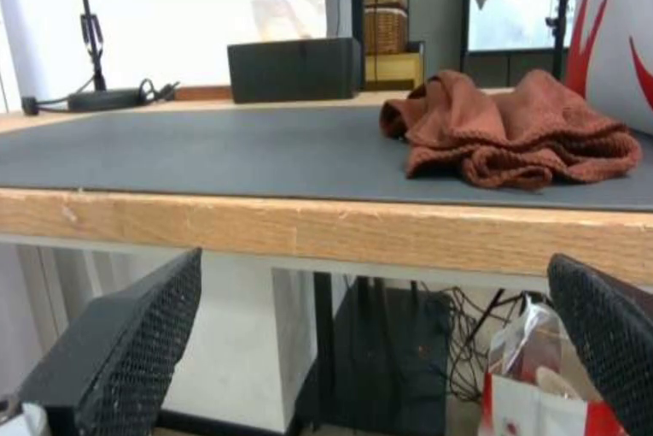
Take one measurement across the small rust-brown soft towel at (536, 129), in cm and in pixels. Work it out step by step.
True size ~ 18.4 cm
Edges: (383, 131), (627, 129)
Size in the image = sqrt((627 - 383)**2 + (131 - 129)**2) = 244 px
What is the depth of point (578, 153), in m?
0.23
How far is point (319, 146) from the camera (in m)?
0.35
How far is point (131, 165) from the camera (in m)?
0.32
